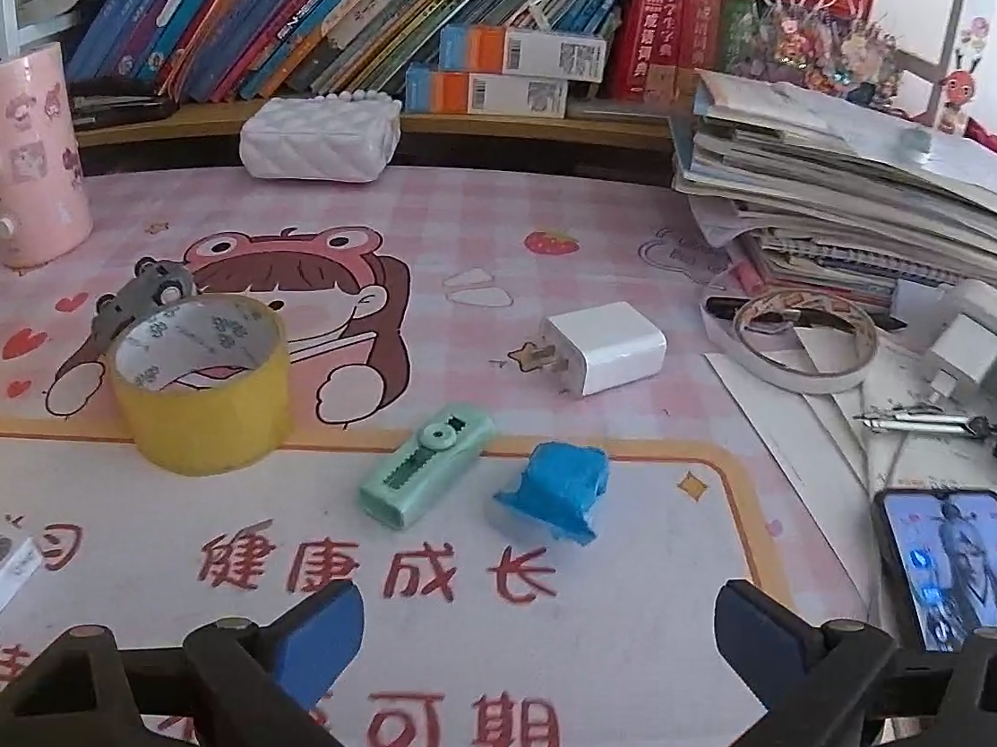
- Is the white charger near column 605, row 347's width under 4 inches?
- yes
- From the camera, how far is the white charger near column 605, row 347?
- 12.9 inches
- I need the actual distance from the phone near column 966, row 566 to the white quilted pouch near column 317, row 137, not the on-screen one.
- 20.7 inches
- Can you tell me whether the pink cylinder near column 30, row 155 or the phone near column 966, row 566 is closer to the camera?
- the phone
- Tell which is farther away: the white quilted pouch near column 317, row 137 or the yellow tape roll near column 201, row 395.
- the white quilted pouch
